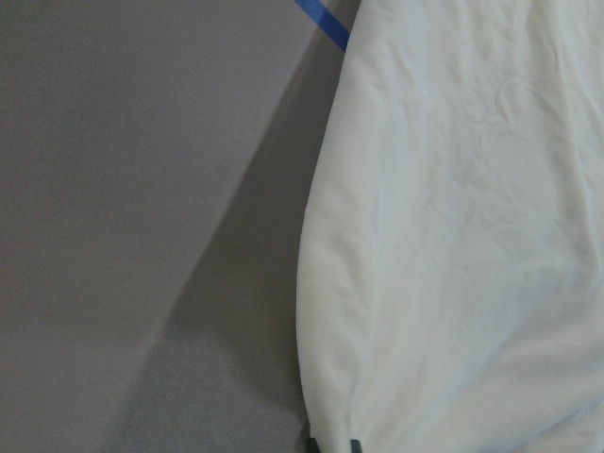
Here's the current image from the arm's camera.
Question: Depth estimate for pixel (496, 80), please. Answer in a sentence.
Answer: The scene depth at pixel (496, 80) is 24.9 cm.

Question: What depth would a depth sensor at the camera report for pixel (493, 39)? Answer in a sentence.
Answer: From the lens, pixel (493, 39) is about 25.0 cm away.

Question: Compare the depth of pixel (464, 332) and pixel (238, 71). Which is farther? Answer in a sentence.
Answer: Of pixel (464, 332) and pixel (238, 71), the camera is farther from pixel (464, 332).

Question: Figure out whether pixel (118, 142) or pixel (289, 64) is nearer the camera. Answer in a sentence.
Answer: Of pixel (118, 142) and pixel (289, 64), the one nearer the lens is pixel (118, 142).

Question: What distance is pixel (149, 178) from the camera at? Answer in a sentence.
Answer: The scene depth at pixel (149, 178) is 17.6 cm.

